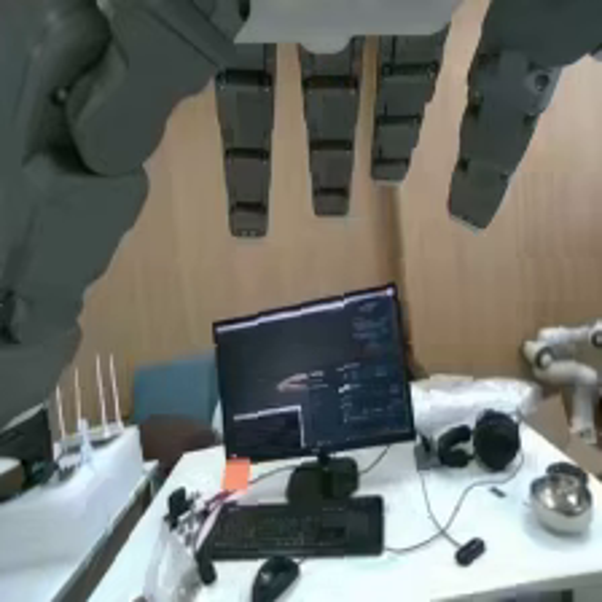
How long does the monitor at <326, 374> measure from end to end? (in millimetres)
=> Lengthwise, the monitor at <326, 374> comes in at around 520 mm.
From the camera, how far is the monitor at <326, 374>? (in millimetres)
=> The estimated depth of the monitor at <326, 374> from the camera is 1035 mm.
